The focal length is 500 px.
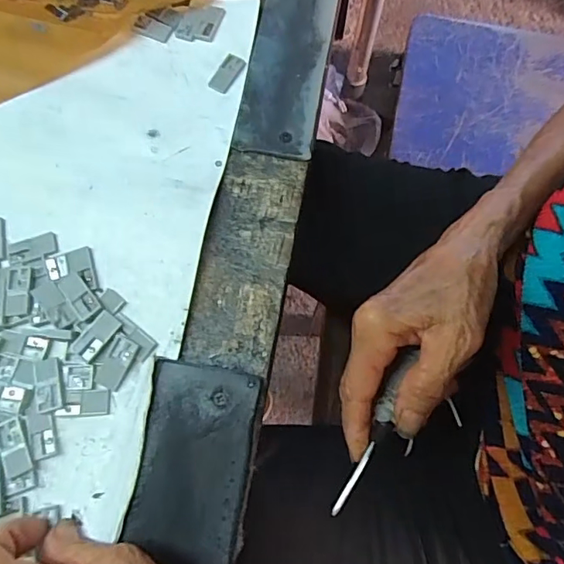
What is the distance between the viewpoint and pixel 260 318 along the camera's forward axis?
287mm

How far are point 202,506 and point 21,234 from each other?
7.43 inches

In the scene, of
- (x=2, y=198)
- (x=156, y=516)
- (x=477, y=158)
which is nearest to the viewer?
(x=156, y=516)

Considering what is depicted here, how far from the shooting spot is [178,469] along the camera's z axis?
251 millimetres

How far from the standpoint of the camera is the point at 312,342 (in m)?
0.971

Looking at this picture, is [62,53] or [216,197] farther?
[62,53]

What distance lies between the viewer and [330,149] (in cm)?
42.4

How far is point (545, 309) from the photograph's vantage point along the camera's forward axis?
28.2cm

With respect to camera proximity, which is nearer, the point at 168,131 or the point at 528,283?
the point at 528,283

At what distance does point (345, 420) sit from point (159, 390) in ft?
0.326

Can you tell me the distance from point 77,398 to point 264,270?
0.405ft

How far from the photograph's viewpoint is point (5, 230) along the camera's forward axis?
0.301 m

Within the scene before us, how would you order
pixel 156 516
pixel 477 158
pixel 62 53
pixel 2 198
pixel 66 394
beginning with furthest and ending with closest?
pixel 477 158
pixel 62 53
pixel 2 198
pixel 66 394
pixel 156 516

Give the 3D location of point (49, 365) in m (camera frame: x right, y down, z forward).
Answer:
(-0.126, 0.045, 0.271)

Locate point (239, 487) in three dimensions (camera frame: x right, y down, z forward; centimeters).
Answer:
(-2.1, 9.9, 24.9)

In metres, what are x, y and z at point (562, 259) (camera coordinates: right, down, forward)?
(0.153, -0.013, 0.277)

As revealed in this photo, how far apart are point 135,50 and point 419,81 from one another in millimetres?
809

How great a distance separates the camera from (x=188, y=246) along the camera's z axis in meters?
0.291

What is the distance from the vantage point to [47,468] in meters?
0.259

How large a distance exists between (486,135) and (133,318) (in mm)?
900

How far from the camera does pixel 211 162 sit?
12.55 inches

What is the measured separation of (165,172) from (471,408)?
255 mm

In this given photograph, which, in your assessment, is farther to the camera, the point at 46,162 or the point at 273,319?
the point at 46,162
